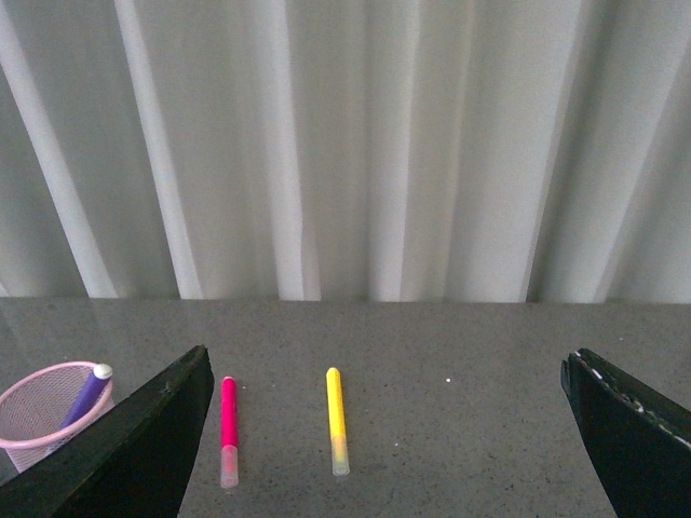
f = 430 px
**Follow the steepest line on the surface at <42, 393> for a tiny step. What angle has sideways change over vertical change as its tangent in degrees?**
~20 deg

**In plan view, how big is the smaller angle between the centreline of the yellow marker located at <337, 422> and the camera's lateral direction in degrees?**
~85 deg

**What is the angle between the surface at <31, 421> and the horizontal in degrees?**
~66 deg

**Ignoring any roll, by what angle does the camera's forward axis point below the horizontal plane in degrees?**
~27 deg

